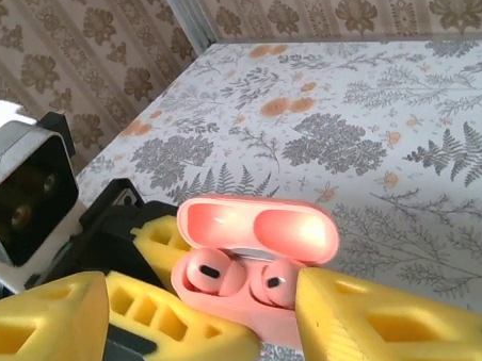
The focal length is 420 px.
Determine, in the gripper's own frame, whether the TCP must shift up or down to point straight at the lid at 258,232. The gripper should go down.
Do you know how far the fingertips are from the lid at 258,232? About 0.058 meters straight-line.
